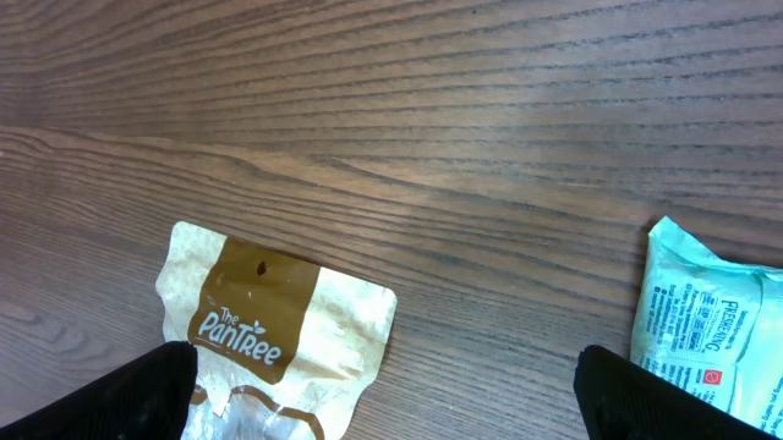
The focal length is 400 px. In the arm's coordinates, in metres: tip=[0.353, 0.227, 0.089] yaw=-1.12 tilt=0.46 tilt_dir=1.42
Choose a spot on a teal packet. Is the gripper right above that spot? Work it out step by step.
Teal packet: at (707, 323)
Going straight down, the gripper lands at: (467, 260)
Offset right in the picture: about 0.085 m
Offset up in the picture: about -0.005 m
Picture right, in the arm's axes = (cos(yaw), sin(yaw)) = (cos(-1.12), sin(-1.12)) = (0.436, -0.900)
Picture up, in the arm's axes = (-sin(yaw), cos(yaw)) = (0.900, 0.436)
Move = offset right * picture right + offset up * picture up = 0.085 * (0.436, -0.900) + (-0.005) * (0.900, 0.436) = (0.033, -0.079) m
New position = tip + move = (0.353, 0.227) + (0.033, -0.079) = (0.386, 0.148) m
Distance to move = sqrt(0.033^2 + (-0.079)^2) = 0.086 m
Lined up (within 0.02 m)? 0.086 >= 0.02, so no
